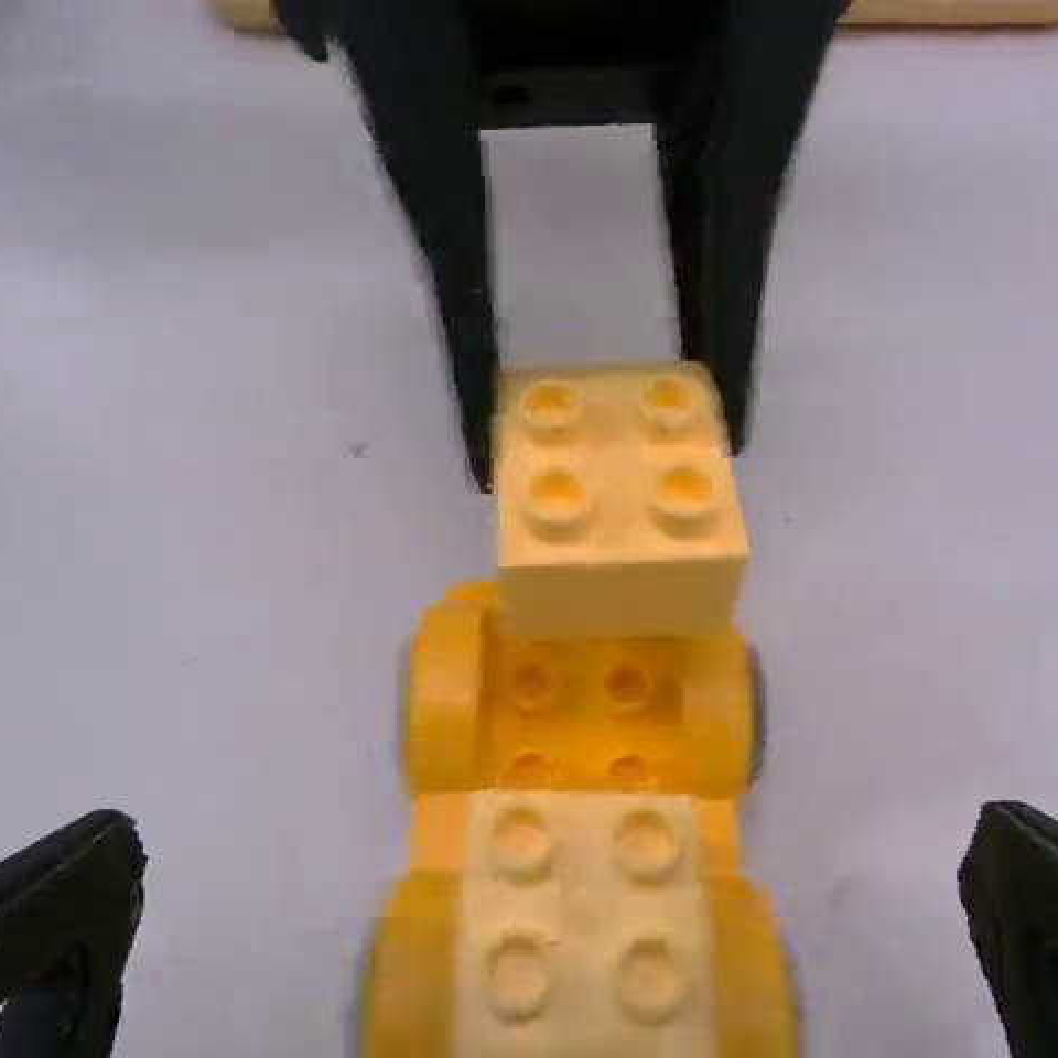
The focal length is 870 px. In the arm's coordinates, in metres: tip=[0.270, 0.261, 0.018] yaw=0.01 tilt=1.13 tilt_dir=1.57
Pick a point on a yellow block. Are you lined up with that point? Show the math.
Yellow block: pixel (622, 530)
Spot straight below the gripper: (556, 905)
Gap right in the picture ≈ 0.008 m
Gap up in the picture ≈ 0.038 m
Picture right, in the arm's axes = (cos(yaw), sin(yaw)) = (cos(0.01), sin(0.01)) = (1.000, 0.010)
Picture up, in the arm's axes = (-sin(yaw), cos(yaw)) = (-0.010, 1.000)
Move = gap right × picture right + gap up × picture up = 0.008 × (1.000, 0.010) + 0.038 × (-0.010, 1.000) = (0.008, 0.038) m
Goal = tip + move = (0.270, 0.261) + (0.008, 0.038) = (0.278, 0.299) m
Length of the move = √(0.008² + 0.038²) = 0.039 m
Lined up (within 0.02 m)? 0.039 ≥ 0.02, so no
